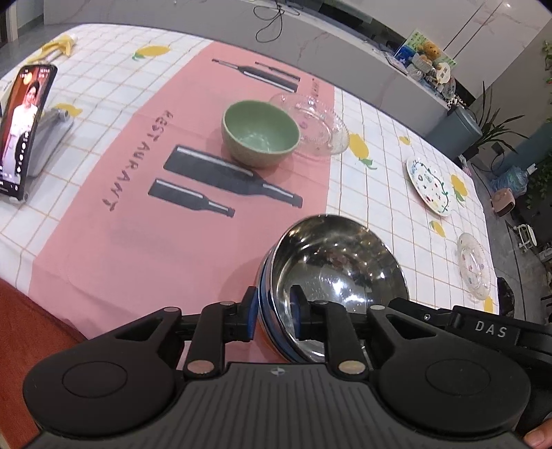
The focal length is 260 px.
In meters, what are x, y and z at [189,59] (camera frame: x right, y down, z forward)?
(-0.161, -0.318, 0.379)

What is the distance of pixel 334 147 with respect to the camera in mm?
393

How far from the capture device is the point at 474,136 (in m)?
1.14

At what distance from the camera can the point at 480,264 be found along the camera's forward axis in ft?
1.42

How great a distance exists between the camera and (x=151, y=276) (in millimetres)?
217

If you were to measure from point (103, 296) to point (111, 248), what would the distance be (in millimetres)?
48

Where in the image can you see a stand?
(46, 141)

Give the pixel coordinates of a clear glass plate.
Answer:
[317,124]

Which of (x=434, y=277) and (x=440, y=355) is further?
(x=434, y=277)

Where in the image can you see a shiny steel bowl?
(331,269)

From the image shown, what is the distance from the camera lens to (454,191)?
51.7 cm

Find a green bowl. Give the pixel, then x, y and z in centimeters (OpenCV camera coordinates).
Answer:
(260, 131), at (-2.1, -13.2, 32.2)

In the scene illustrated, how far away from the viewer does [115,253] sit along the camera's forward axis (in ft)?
0.69

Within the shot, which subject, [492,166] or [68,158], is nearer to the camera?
[68,158]

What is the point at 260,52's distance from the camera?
121.8 centimetres

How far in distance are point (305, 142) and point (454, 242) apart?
353 mm

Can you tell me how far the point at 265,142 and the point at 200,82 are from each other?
16.9cm

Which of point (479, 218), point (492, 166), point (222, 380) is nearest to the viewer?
point (222, 380)

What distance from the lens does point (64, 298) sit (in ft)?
0.57

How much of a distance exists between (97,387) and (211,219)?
0.754 ft

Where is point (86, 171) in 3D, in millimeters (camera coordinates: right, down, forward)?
(-219, -68, 231)
